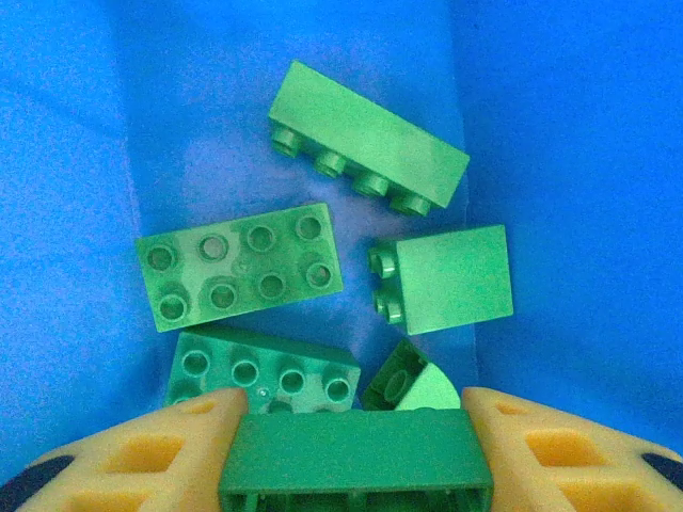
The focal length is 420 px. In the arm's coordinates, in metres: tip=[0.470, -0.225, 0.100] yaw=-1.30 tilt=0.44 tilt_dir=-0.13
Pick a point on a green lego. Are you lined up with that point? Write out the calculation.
Green lego: pixel (353, 464)
Where the gripper would land: (352, 414)
Error right in the image ≈ -0.003 m
Error up in the image ≈ 0.000 m
Image right, in the arm's axes = (cos(yaw), sin(yaw)) = (cos(-1.30), sin(-1.30)) = (0.267, -0.964)
Image up, in the arm's axes = (-sin(yaw), cos(yaw)) = (0.964, 0.267)
Move = error right × image right + error up × image up = -0.003 × (0.267, -0.964) + 0.000 × (0.964, 0.267) = (-0.001, 0.003) m
New position = tip + move = (0.470, -0.225) + (-0.001, 0.003) = (0.469, -0.222) m
Distance to move = √((-0.001)² + 0.003²) = 0.003 m
Lined up (within 0.02 m)? 0.003 < 0.02, so yes
